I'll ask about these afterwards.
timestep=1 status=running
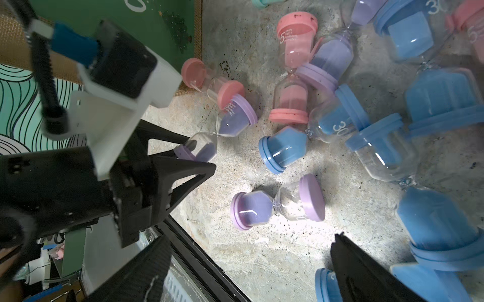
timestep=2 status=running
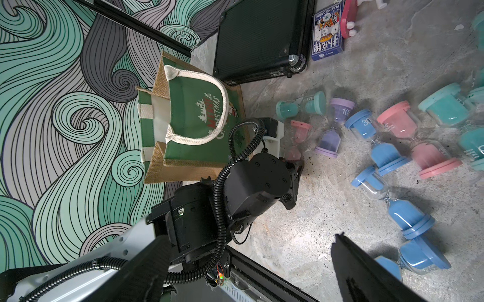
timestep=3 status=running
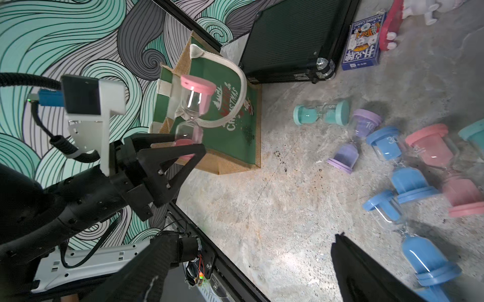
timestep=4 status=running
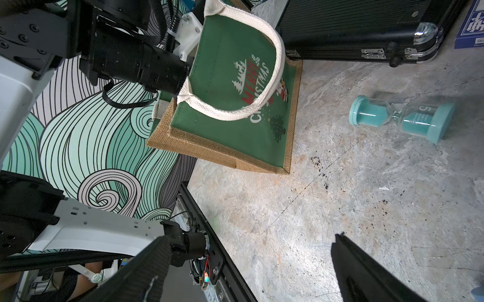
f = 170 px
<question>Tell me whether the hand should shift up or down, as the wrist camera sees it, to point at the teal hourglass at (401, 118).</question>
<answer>Up</answer>
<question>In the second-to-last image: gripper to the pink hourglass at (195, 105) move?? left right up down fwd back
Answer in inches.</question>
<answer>2.7 in left, 1.5 in up, 6.3 in forward</answer>
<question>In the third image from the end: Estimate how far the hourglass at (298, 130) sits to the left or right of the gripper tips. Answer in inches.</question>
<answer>4.7 in right</answer>
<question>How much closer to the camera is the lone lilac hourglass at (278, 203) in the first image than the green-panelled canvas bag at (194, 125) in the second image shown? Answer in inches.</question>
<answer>7.4 in</answer>
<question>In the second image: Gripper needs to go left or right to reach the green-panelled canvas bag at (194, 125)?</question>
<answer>Left</answer>
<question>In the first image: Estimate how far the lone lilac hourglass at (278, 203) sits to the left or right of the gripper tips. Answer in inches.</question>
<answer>1.3 in right</answer>
